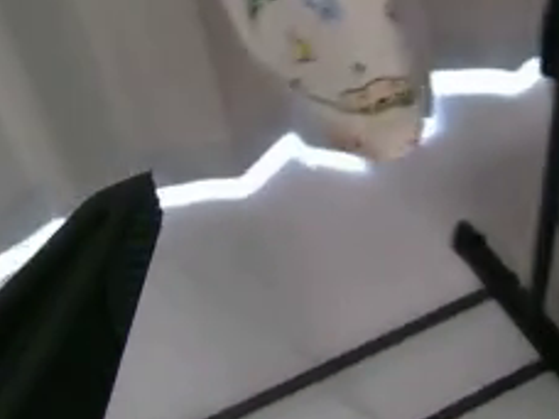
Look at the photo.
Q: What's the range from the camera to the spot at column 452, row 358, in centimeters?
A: It's roughly 105.5 centimeters from the lens.
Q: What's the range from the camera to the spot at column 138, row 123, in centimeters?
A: It's roughly 125.8 centimeters from the lens.
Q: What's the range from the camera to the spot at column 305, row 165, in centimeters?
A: It's roughly 134.8 centimeters from the lens.
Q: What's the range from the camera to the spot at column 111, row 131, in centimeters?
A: It's roughly 126.2 centimeters from the lens.
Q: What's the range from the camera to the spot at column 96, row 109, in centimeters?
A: It's roughly 123.6 centimeters from the lens.
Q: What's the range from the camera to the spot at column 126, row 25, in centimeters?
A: It's roughly 116.5 centimeters from the lens.
